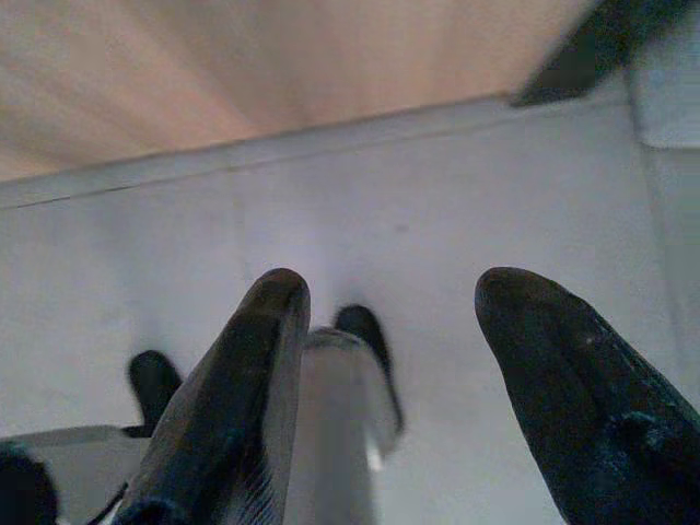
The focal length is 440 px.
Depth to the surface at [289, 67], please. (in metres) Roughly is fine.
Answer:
I'd say 0.42 m.
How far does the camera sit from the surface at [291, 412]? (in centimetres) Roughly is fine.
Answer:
I'd say 8 cm.
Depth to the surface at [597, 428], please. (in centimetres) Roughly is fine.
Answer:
It's 6 cm away.
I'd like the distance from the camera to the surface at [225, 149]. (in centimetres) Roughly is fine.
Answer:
Close to 63 cm.
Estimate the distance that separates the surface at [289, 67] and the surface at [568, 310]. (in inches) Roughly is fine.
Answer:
It comes to 16 in.
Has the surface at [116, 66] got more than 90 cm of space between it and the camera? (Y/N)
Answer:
N.
